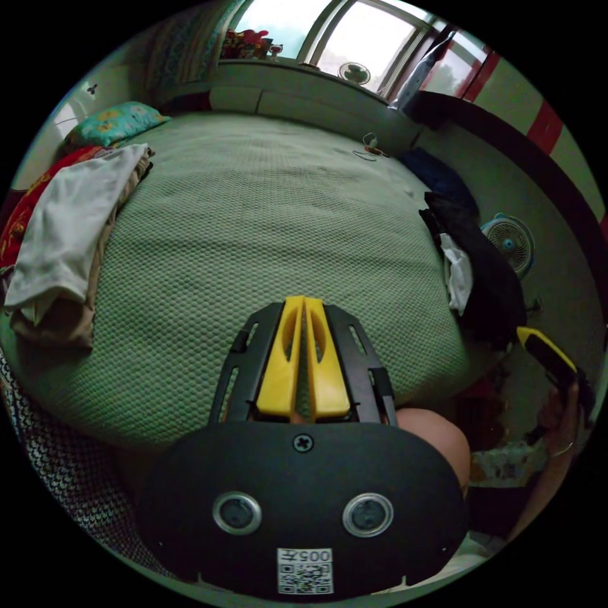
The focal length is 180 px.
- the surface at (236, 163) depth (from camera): 0.324 m
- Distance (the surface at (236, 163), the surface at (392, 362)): 0.521 m
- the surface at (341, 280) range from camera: 0.258 m
